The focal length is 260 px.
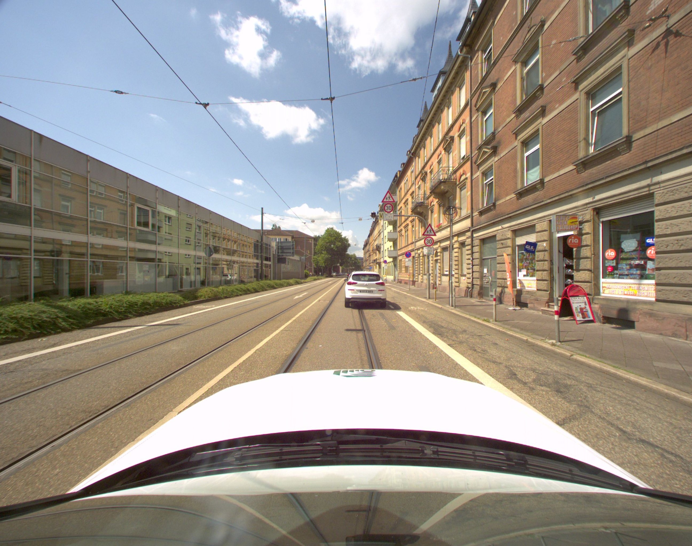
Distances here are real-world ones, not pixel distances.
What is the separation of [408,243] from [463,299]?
18.2m

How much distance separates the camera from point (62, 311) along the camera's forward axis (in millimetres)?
7112

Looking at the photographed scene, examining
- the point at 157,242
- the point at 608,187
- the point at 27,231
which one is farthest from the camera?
the point at 157,242

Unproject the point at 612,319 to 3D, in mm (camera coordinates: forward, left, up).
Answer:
(7122, -7182, -1300)

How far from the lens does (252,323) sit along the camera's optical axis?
7911mm

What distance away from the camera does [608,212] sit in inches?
290

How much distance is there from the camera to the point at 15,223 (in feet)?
32.5

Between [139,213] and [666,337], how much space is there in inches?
947

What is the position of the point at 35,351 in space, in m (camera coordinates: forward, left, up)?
(5.11, 6.22, -1.57)

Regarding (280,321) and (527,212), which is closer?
(280,321)

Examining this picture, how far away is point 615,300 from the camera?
699 cm

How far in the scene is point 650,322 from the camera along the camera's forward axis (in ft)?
20.0

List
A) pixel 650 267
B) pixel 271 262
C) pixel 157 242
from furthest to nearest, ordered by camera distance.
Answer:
1. pixel 271 262
2. pixel 157 242
3. pixel 650 267

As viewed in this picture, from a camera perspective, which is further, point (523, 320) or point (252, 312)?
point (252, 312)

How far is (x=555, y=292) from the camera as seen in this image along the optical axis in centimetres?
927

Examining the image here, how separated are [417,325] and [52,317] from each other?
388 inches

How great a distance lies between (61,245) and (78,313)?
8.18m

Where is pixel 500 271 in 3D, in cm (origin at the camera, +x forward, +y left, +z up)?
(1235, -712, -1)

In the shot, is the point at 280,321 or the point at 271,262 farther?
the point at 271,262

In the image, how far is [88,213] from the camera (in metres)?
12.5

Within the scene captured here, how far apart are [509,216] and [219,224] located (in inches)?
954

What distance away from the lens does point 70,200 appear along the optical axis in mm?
12027

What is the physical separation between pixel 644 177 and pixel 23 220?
20334mm
